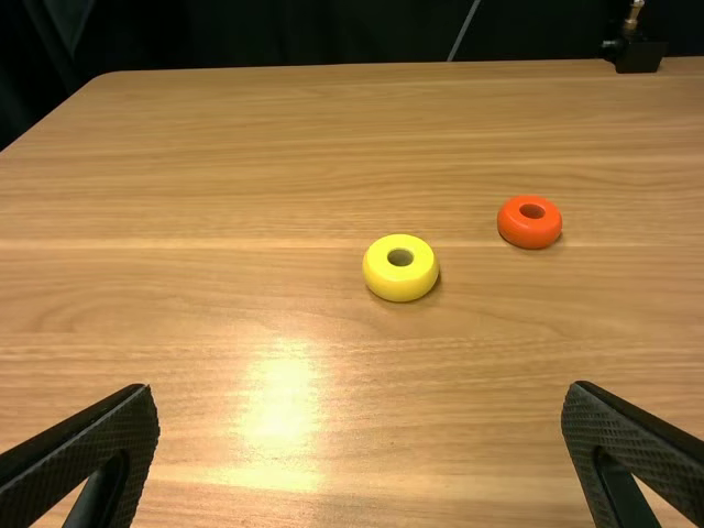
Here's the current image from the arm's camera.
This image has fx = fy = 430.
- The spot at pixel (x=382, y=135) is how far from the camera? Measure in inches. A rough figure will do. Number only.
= 17
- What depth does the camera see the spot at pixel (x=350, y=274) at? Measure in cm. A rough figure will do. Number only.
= 29
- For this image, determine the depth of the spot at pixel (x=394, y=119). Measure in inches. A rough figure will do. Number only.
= 18
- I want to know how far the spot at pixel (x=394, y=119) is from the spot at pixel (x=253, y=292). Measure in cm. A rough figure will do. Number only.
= 26
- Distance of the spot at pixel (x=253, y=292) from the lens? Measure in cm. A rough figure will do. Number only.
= 28
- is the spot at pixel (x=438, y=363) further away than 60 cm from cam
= No
